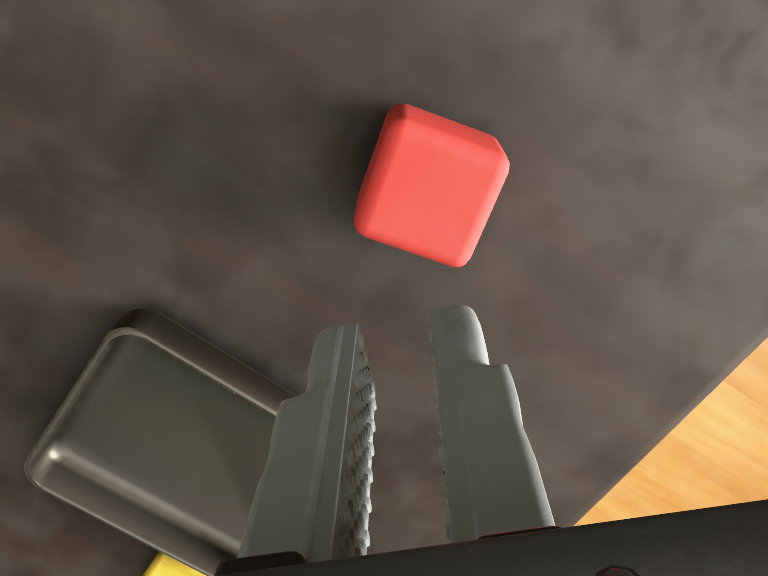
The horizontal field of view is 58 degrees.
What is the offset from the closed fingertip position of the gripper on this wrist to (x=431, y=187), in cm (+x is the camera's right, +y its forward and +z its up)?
(1.2, 7.0, 4.9)

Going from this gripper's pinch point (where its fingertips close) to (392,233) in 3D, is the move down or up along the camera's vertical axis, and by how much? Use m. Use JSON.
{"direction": "up", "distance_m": 0.034}

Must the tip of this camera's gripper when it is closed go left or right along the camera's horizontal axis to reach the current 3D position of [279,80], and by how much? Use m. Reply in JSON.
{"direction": "left", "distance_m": 0.043}

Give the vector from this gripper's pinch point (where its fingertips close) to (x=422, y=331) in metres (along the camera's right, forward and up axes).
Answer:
(0.013, 0.136, -0.004)

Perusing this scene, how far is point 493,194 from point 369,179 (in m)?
0.043

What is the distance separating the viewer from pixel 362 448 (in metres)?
0.133

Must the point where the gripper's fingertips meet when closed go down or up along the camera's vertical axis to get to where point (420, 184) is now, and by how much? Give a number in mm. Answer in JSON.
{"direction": "up", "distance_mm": 50}

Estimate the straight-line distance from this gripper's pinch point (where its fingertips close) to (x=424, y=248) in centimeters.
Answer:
8.5

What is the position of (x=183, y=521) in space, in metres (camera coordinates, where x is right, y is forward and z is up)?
(-0.099, 0.341, -0.116)

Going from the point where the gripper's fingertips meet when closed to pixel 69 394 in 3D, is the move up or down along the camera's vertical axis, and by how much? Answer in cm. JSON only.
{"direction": "down", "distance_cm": 3.0}

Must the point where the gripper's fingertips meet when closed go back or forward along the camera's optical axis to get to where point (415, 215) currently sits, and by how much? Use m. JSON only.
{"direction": "forward", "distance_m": 0.074}

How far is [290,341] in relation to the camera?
0.995ft

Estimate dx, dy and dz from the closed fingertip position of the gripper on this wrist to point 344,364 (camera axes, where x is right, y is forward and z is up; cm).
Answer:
(-1.2, -2.1, -0.1)

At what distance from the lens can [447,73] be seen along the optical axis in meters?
0.255

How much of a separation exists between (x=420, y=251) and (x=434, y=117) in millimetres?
49

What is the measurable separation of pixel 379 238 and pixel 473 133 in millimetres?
51

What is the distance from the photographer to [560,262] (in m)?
0.285

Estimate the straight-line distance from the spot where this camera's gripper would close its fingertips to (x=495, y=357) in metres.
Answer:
0.149

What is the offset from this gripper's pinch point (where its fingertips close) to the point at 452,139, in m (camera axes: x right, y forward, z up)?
(0.019, 0.066, 0.065)

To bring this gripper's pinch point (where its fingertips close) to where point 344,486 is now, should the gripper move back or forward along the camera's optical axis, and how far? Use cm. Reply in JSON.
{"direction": "back", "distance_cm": 5.4}
